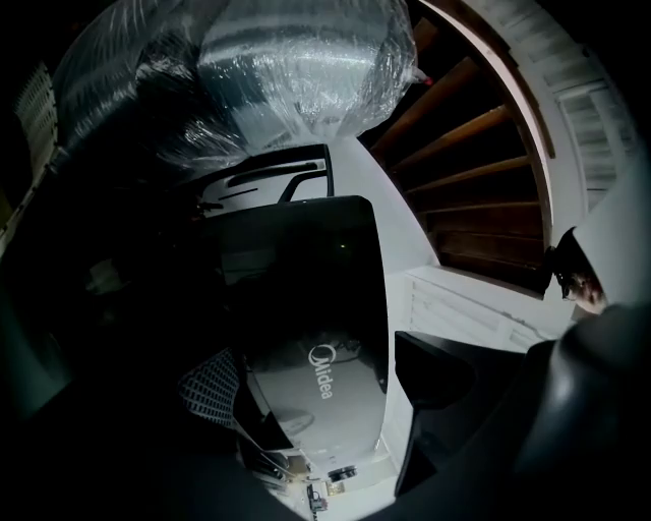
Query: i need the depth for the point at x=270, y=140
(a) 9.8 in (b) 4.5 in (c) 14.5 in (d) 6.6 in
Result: c
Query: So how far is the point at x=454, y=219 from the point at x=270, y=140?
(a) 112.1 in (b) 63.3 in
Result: b
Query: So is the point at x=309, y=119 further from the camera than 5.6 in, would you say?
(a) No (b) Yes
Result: b
